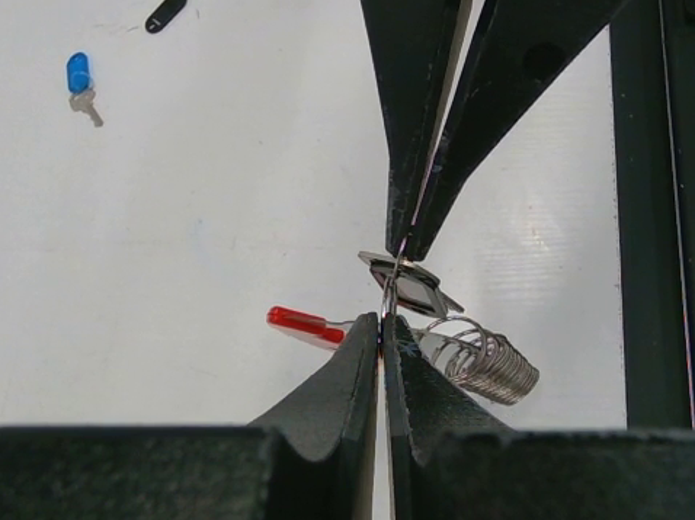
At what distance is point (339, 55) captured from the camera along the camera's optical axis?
45.3 cm

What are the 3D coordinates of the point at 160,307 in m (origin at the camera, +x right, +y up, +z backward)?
(-0.138, -0.035, -0.431)

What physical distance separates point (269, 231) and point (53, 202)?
0.694 feet

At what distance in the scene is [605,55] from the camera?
1.253 ft

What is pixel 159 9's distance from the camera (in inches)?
20.90

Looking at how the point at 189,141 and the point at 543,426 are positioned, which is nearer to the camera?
the point at 543,426

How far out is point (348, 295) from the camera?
1.265 ft

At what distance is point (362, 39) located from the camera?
45.1cm

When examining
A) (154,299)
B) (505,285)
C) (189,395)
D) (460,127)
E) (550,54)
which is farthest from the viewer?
(154,299)

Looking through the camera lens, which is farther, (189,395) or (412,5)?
(189,395)

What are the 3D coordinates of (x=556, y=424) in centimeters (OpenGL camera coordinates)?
(12.0, -9.5, -31.9)

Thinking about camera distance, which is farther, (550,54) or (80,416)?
(80,416)

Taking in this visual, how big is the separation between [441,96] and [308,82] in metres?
0.353

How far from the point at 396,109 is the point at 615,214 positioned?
27.0 cm

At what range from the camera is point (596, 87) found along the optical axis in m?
0.376

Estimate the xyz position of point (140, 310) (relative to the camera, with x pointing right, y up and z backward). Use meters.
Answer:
(-0.154, -0.037, -0.437)

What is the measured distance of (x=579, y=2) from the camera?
9.0 centimetres

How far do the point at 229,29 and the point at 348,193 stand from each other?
204 mm

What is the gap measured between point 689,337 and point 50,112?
55.0 cm

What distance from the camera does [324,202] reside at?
41.5cm

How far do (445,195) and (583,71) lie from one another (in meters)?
0.300

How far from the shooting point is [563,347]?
1.083 feet

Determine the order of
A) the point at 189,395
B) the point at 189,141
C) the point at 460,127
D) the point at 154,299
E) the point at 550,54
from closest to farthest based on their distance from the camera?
the point at 550,54 → the point at 460,127 → the point at 189,395 → the point at 154,299 → the point at 189,141
